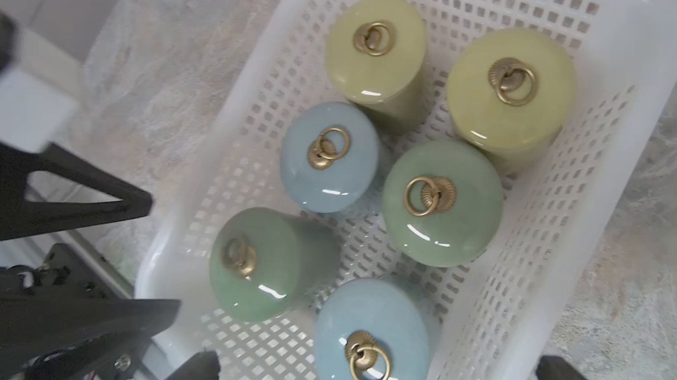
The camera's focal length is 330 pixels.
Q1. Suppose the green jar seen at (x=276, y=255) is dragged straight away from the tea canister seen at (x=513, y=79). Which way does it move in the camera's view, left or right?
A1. Left

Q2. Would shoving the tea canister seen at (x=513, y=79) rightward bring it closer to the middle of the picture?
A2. No

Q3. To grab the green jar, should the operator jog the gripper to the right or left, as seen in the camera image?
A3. Left

